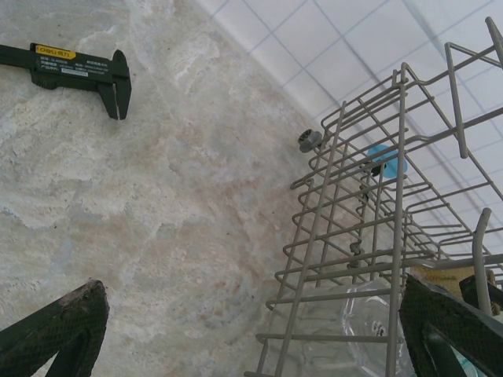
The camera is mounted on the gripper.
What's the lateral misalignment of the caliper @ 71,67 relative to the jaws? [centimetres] 15.2 centimetres left
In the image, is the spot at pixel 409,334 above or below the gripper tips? below
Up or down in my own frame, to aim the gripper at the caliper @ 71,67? up
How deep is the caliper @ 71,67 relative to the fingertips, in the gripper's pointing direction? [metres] 0.202 metres
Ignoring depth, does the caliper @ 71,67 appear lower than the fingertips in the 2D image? no
